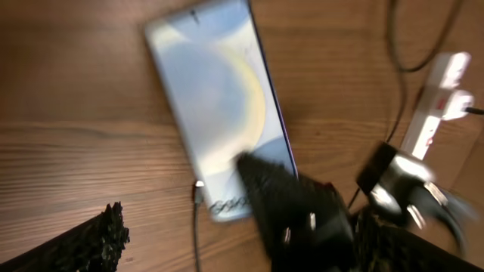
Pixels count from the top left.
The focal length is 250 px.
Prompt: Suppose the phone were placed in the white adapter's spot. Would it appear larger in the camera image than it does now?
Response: No

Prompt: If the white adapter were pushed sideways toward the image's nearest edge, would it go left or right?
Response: Right

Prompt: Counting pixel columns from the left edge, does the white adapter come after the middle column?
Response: Yes

